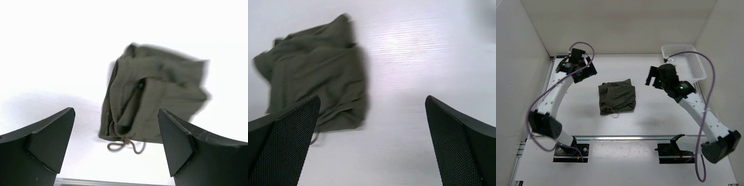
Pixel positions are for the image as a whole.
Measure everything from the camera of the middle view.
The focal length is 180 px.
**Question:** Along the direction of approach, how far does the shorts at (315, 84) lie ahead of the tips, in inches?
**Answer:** 5.7 in

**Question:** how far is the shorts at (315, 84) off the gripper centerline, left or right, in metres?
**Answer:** left 0.128 m

